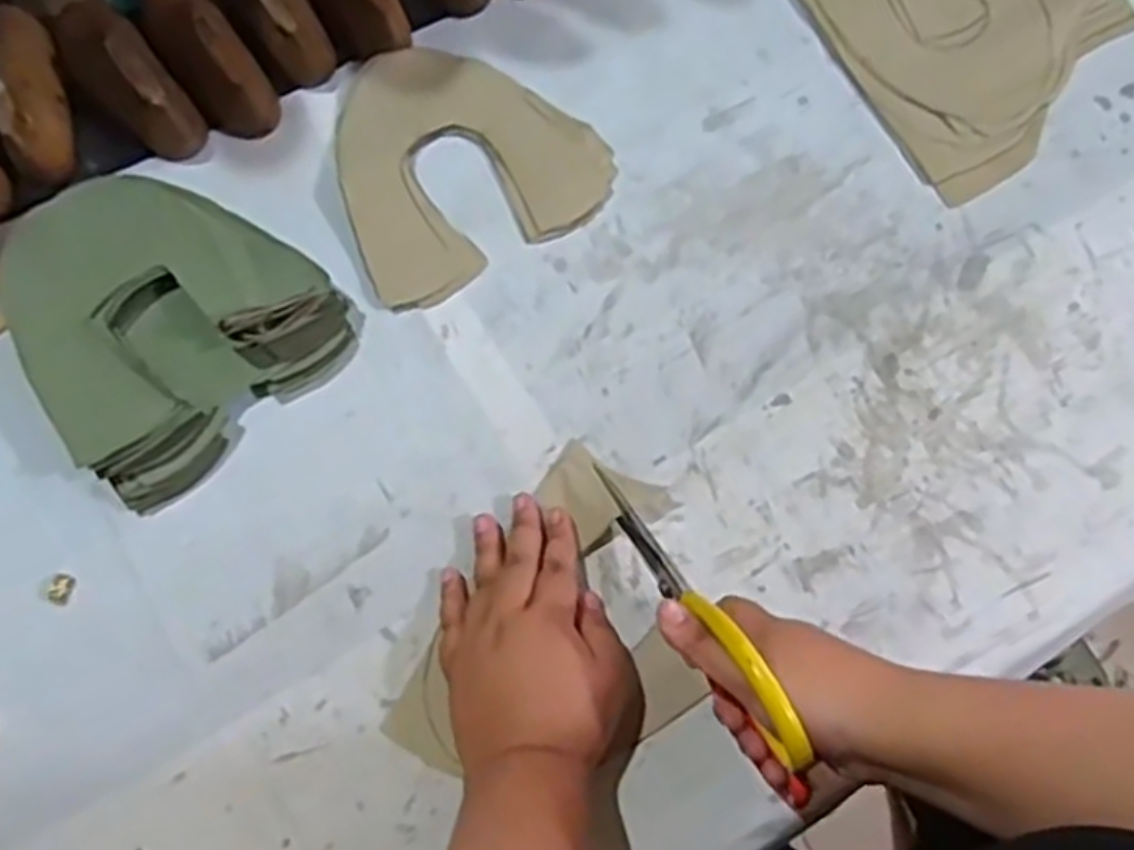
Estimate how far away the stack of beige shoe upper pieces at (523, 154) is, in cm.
66.6
